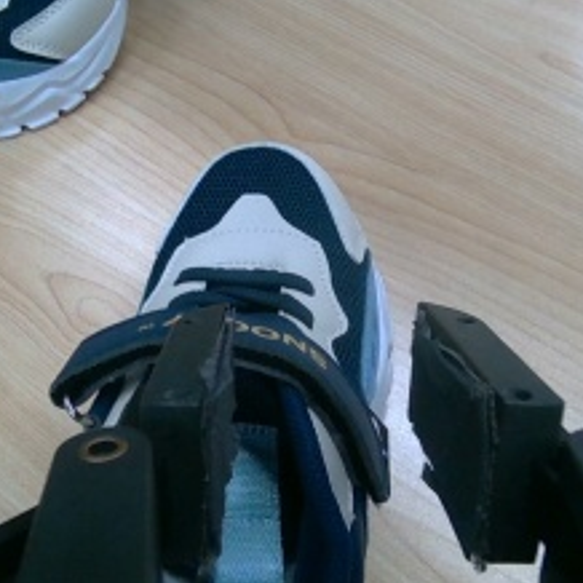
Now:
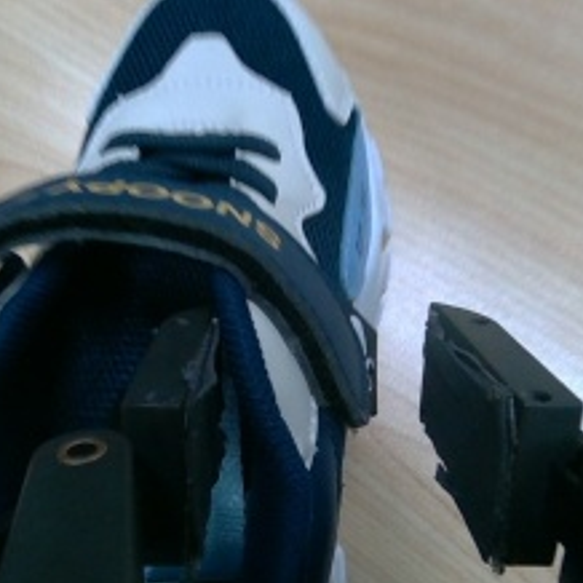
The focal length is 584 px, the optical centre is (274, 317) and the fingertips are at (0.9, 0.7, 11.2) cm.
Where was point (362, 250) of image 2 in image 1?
[375, 363]
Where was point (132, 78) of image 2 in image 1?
[196, 225]
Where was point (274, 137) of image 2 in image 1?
[308, 275]
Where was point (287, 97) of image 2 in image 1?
[317, 244]
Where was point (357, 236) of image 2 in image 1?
[371, 353]
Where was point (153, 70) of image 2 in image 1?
[213, 220]
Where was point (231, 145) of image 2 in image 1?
[277, 283]
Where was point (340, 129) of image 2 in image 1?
[357, 267]
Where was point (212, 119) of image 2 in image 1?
[260, 260]
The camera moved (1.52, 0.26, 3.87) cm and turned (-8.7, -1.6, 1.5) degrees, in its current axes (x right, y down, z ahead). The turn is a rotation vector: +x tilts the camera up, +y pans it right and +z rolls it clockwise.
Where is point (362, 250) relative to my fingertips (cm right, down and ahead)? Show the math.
Same point in image 1: (375, 363)
Lens distortion: small
With the camera's turn undone = (375, 363) rotated by (8.7, 1.6, -1.5) degrees = (392, 271)
Parallax in x = 392 - 362 = 30 px
Pixels from centre = 392 - 274 = 118 px
Depth = (focal length * move right - pixels from centre * move ahead) / parallax = (584 * 1.52 - 118 * 3.87) / 30 = (887.68 - 456.66) / 30 = 431.02 / 30 = 14.4 cm
Right of the camera = (x - centre x) * depth / focal length = (362 - 274) * 14.4 / 584 = 2.2 cm
Down from the camera = (y - centre y) * depth / focal length = (250 - 317) * 14.4 / 584 = -1.7 cm
From the fingertips = (right, down, depth) - fingertips = (2.2, -1.7, 14.4) - (0.9, 0.7, 11.2) = (1.3, -2.4, 3.2) cm
Between the fingers? no
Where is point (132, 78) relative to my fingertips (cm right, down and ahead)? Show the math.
Same point in image 1: (196, 225)
Lens distortion: small
With the camera's turn undone = (196, 225) rotated by (8.7, 1.6, -1.5) degrees = (206, 134)
Parallax in x = 206 - 132 = 74 px
Pixels from centre = 206 - 274 = -68 px
Depth = (focal length * move right - pixels from centre * move ahead) / parallax = (584 * 1.52 - (-68) * 3.87) / 74 = (887.68 - (-263.16)) / 74 = 1150.84 / 74 = 15.6 cm
Right of the camera = (x - centre x) * depth / focal length = (132 - 274) * 15.6 / 584 = -3.8 cm
Down from the camera = (y - centre y) * depth / focal length = (78 - 317) * 15.6 / 584 = -6.4 cm
From the fingertips = (right, down, depth) - fingertips = (-3.8, -6.4, 15.6) - (0.9, 0.7, 11.2) = (-4.7, -7.1, 4.4) cm
Between the fingers? no
